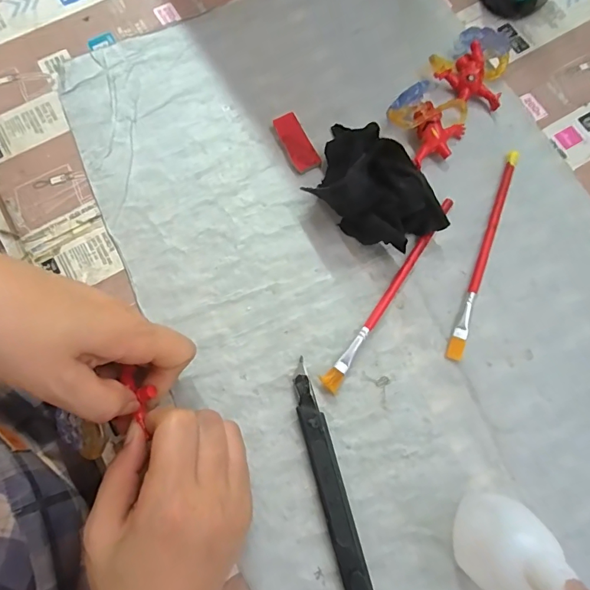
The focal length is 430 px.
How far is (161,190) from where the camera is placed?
0.297m

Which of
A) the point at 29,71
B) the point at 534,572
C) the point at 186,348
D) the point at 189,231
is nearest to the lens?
the point at 534,572

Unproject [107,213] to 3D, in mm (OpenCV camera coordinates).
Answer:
(-127, -55, 291)

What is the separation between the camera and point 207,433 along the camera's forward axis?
0.213 m

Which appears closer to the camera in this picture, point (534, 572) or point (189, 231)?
point (534, 572)

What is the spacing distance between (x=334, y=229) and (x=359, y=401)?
0.373 feet

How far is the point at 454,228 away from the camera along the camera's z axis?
292mm

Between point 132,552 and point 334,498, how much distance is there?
0.348 feet

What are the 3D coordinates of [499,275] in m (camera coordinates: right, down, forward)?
(0.135, -0.013, 0.283)

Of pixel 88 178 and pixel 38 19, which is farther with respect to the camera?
pixel 38 19

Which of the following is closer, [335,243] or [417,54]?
[335,243]

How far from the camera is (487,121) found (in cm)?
31.4

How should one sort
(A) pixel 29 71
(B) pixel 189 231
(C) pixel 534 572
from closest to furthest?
(C) pixel 534 572 → (B) pixel 189 231 → (A) pixel 29 71

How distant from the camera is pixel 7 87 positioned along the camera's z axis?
31.8 cm

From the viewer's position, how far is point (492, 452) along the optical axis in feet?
0.837

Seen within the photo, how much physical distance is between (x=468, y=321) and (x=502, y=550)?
12.6 centimetres

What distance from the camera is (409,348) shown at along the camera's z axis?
270 mm

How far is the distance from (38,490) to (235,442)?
0.170m

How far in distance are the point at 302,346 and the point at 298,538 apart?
10.8 centimetres

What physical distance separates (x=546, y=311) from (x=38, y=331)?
288 millimetres

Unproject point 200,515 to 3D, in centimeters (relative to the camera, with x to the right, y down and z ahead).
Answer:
(-4.3, 10.0, 19.5)

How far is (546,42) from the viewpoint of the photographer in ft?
1.099

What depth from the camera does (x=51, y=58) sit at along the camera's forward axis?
1.061ft
